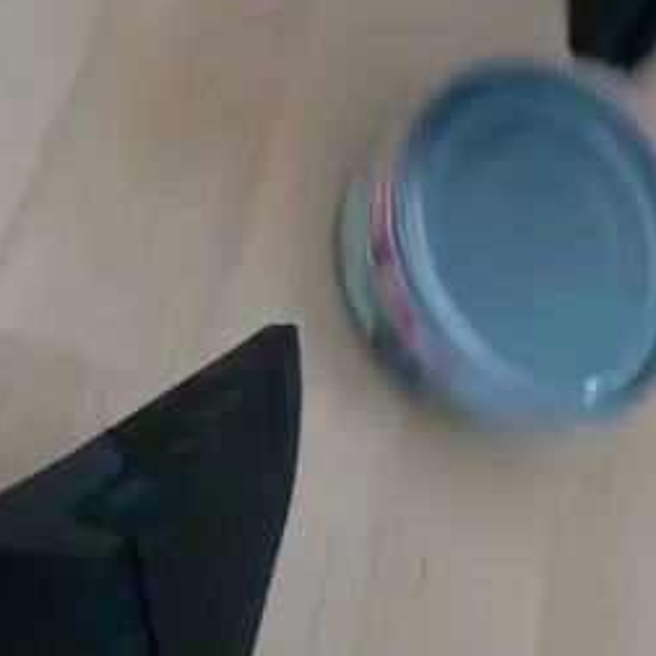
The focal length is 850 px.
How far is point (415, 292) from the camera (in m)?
0.17
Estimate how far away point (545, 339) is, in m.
0.18
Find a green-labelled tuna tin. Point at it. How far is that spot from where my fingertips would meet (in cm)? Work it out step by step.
Where the fingertips would meet: pixel (487, 381), depth ≈ 10.9 cm
Green-labelled tuna tin: pixel (508, 217), depth ≈ 19.0 cm
Ahead = object depth - fingertip depth = 19.0 - 10.9 = 8.1 cm
Right of the fingertips ≈ 1.3 cm
Down from the fingertips ≈ -2.3 cm
Distance = √(ahead² + right² + down²) = √(8.1² + 1.3² + (-2.3)²) = 8.5 cm
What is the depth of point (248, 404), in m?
0.08
